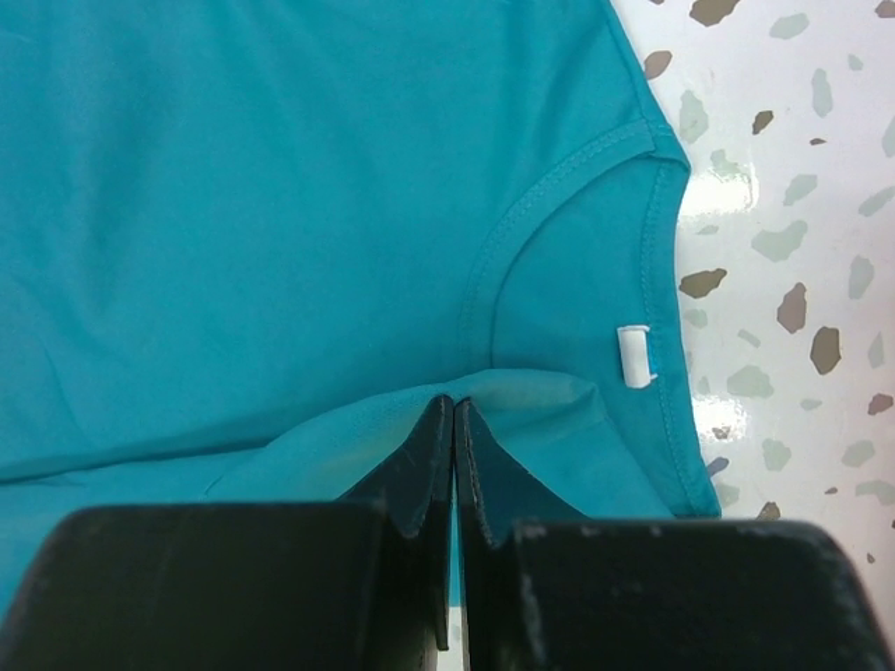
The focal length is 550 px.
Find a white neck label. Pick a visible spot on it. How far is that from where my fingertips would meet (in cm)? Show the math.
Where the fingertips would meet: pixel (453, 410), depth ≈ 14.9 cm
White neck label: pixel (635, 355), depth ≈ 23.4 cm
Forward = object depth - fingertip depth = 23.4 - 14.9 = 8.5 cm
Right of the fingertips ≈ 7.7 cm
Down from the fingertips ≈ -1.3 cm
Total distance = √(forward² + right² + down²) = √(8.5² + 7.7² + (-1.3)²) = 11.5 cm
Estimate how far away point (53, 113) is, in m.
0.24
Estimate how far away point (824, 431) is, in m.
0.24
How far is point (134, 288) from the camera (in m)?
0.25
